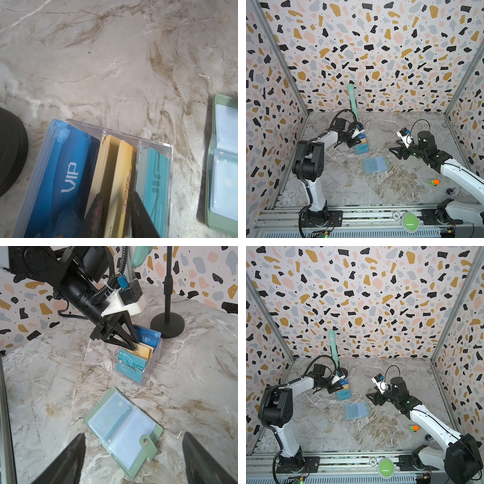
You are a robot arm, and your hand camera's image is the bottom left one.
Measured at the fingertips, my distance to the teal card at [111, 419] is 0.226 m.
